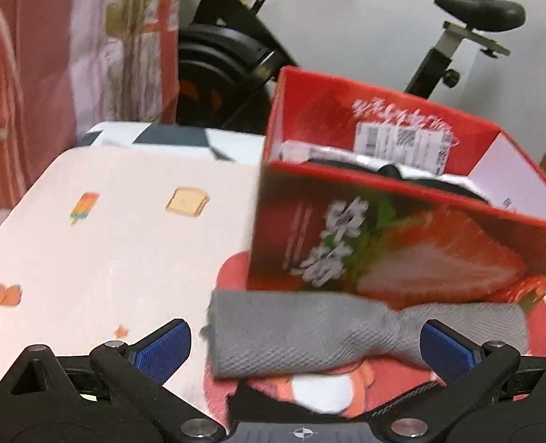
- Quick one: pixel <67, 242> nearer the lens than pixel <435, 24>?
- Yes.
- Quick one: pixel <196, 184> nearer the lens than pixel <162, 38>?
- Yes.
- Quick one: pixel <426, 15> nearer the lens than pixel <540, 40>?
- No.
- Give the depth of pixel <289, 127> relative to the camera. (in cm) Use a full sentence.
- The distance from the camera to pixel <289, 127> comes out to 43.1 centimetres.
